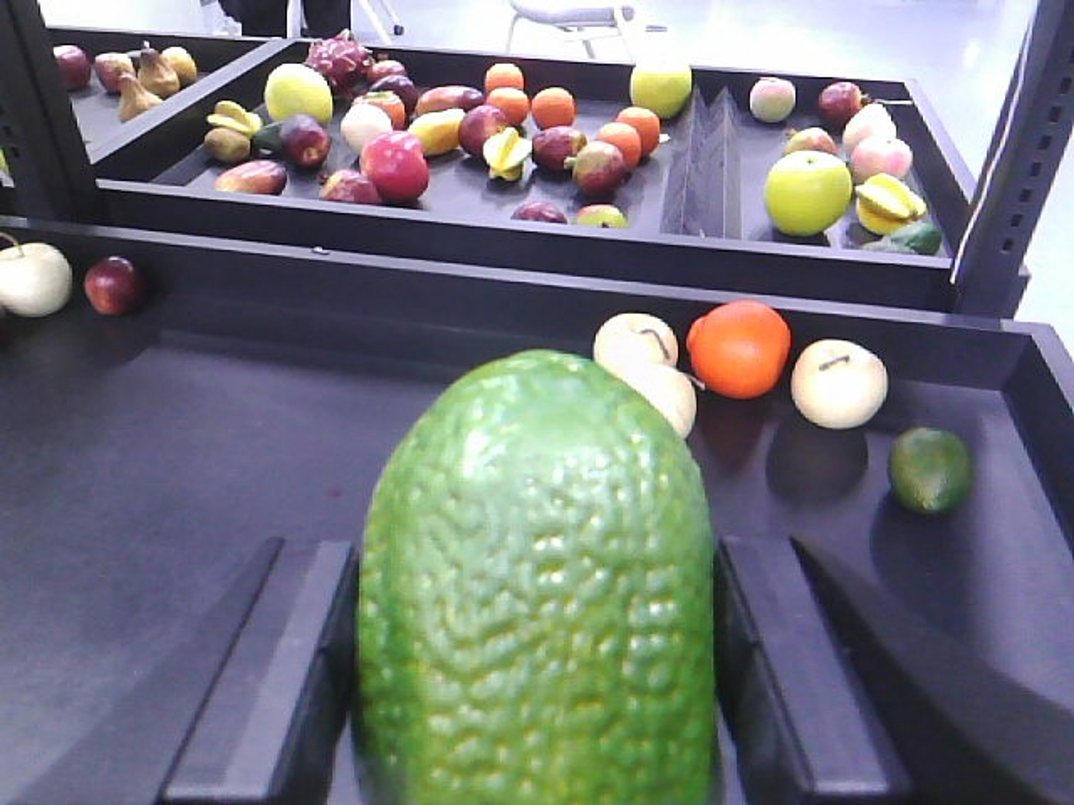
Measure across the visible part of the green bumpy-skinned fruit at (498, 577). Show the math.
Physical size ≈ 4.7 cm
Endpoints: (361, 577), (710, 577)
Size in pixels = 710 - 361 = 349 px
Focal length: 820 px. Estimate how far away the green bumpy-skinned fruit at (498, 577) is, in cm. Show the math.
Distance from the camera = focal length · physical size / size in pixels = 820 · 4.7 / 349 = 11.0 cm
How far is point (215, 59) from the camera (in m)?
1.67
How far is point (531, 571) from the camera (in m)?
0.10
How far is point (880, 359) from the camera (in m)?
0.79
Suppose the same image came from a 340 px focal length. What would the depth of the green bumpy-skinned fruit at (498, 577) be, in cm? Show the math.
Distance from the camera = focal length · physical size / size in pixels = 340 · 4.7 / 349 = 4.6 cm
